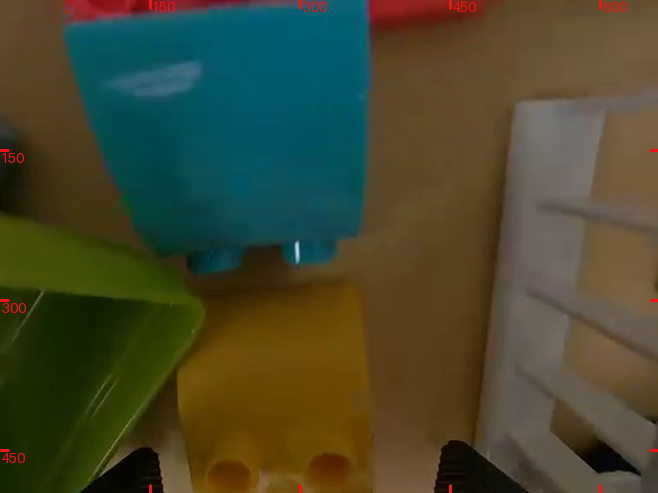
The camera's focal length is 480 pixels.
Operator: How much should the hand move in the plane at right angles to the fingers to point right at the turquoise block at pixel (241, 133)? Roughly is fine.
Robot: left: 1 centimetre and up: 6 centimetres
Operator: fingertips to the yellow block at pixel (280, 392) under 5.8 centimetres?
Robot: yes
